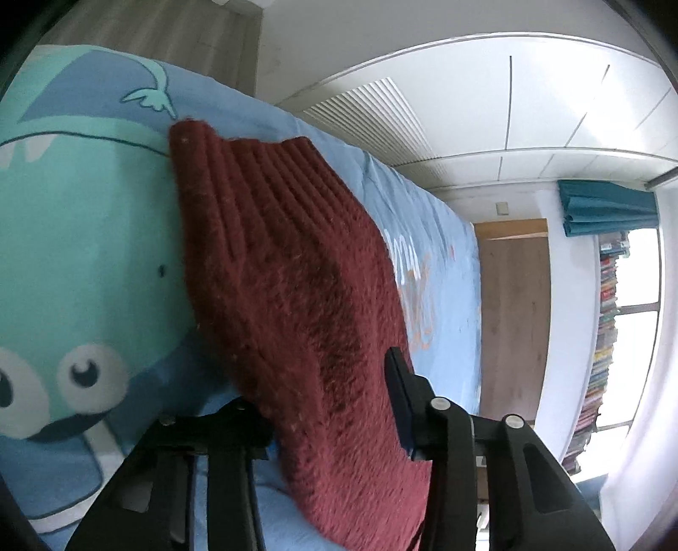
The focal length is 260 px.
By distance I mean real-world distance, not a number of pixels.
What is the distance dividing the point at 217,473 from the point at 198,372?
0.227 ft

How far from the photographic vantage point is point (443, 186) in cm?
154.8

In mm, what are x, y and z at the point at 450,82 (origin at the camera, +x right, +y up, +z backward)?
(240, 450, -413)

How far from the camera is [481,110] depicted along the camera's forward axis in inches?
20.78

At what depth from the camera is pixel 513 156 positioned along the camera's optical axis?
0.882 metres

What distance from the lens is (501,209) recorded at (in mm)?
1471

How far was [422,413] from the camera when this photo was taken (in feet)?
0.242

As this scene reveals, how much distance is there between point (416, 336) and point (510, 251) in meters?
1.462

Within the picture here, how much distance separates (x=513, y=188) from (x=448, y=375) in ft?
4.908

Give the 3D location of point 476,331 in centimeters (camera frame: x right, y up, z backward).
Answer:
(71.2, -25.6, -124.7)

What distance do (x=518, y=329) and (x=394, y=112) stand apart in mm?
1527

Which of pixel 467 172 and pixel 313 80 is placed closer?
pixel 313 80

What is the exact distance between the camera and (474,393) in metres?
1.322

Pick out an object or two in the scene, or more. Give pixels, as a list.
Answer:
- bookshelf (606, 339)

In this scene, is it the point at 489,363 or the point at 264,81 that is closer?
the point at 264,81

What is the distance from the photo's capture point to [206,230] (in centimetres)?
8.9

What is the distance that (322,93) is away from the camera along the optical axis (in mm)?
477

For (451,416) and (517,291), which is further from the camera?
(517,291)
